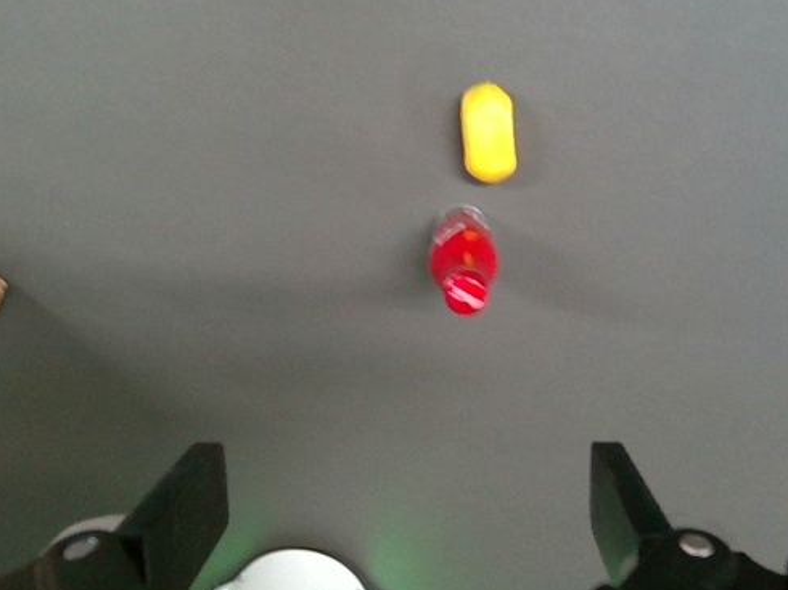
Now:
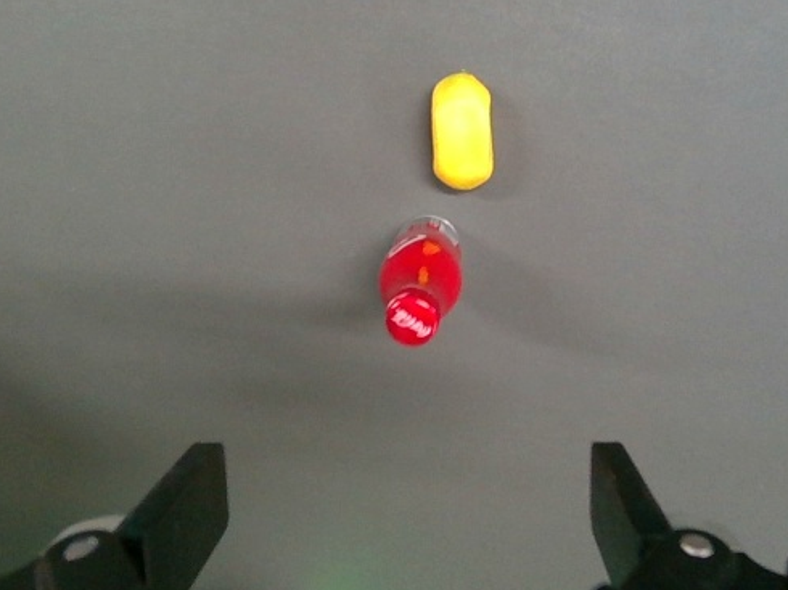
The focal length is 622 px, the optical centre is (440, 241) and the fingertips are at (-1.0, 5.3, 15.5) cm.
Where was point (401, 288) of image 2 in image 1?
[451, 269]
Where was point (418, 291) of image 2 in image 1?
[467, 271]
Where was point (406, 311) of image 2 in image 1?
[459, 287]
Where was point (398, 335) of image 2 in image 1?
[455, 307]
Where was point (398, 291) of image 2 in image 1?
[449, 271]
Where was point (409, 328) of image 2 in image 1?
[464, 301]
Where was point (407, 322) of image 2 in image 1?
[463, 296]
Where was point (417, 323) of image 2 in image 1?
[470, 297]
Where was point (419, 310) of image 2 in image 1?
[470, 286]
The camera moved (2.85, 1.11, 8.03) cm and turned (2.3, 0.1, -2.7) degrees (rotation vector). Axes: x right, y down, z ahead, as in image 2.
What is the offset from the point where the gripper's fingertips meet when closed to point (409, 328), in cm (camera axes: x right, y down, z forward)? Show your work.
In image 1: (464, 301)
Lens distortion: small
With the camera's turn undone = (464, 301) rotated by (-2.3, -0.1, 2.7) degrees = (460, 327)
Shift in x = 460 - 409 = 51 px
Pixels from centre = 460 - 440 = 20 px
Depth = (focal length * move right - pixels from centre * move ahead) / shift = (622 * 2.85 - 20 * 8.03) / 51 = (1772.7 - 160.6) / 51 = 1612.1 / 51 = 31.6 cm
Right of the camera = (x - centre x) * depth / focal length = (409 - 440) * 31.6 / 622 = -1.6 cm
Down from the camera = (y - centre y) * depth / focal length = (328 - 241) * 31.6 / 622 = 4.4 cm
Offset = (right, down, depth) - fingertips = (-1.6, 4.4, 31.6) - (-1.0, 5.3, 15.5) = (-0.6, -0.9, 16.1) cm
Between the fingers? no
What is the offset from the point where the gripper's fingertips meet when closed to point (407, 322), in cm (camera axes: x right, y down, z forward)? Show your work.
In image 1: (463, 296)
Lens distortion: small
With the camera's turn undone = (463, 296) rotated by (-2.3, -0.1, 2.7) degrees = (459, 322)
Shift in x = 459 - 407 = 52 px
Pixels from centre = 459 - 440 = 19 px
Depth = (focal length * move right - pixels from centre * move ahead) / shift = (622 * 2.85 - 19 * 8.03) / 52 = (1772.7 - 152.57) / 52 = 1620.13 / 52 = 31.2 cm
Right of the camera = (x - centre x) * depth / focal length = (407 - 440) * 31.2 / 622 = -1.7 cm
Down from the camera = (y - centre y) * depth / focal length = (322 - 241) * 31.2 / 622 = 4.1 cm
Offset = (right, down, depth) - fingertips = (-1.7, 4.1, 31.2) - (-1.0, 5.3, 15.5) = (-0.7, -1.2, 15.7) cm
Between the fingers? no
